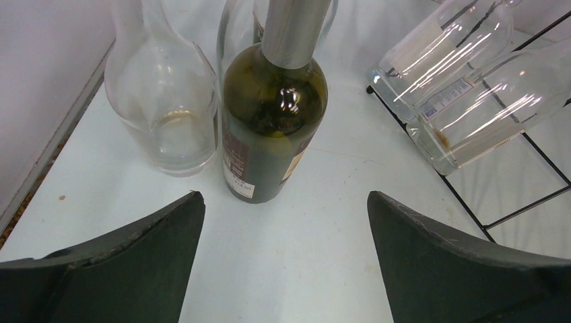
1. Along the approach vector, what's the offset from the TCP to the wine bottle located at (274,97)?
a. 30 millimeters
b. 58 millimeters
b
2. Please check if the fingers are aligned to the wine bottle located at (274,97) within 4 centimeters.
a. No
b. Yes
b
